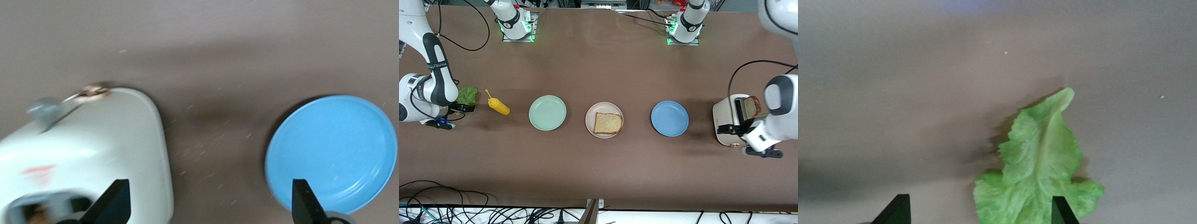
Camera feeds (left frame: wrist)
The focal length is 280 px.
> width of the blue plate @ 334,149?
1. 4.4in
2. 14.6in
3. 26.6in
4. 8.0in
4
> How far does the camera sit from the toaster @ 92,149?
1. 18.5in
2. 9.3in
2
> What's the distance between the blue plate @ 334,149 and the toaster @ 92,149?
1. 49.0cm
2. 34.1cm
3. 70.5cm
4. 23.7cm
2
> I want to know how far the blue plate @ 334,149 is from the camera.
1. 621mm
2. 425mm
2
